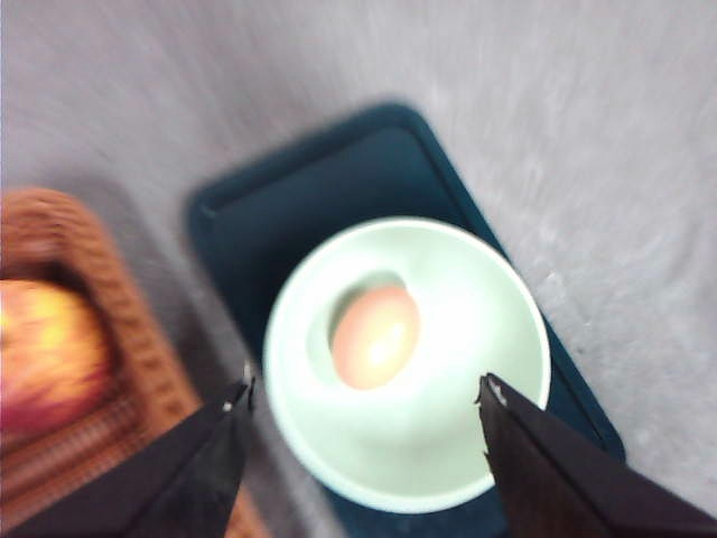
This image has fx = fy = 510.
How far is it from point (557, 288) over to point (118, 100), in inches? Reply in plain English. ~12.0 in
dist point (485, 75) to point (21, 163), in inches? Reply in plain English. Just about 11.9 in.
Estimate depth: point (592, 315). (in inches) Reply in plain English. 12.7 in.
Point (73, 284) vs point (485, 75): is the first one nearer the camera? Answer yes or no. Yes
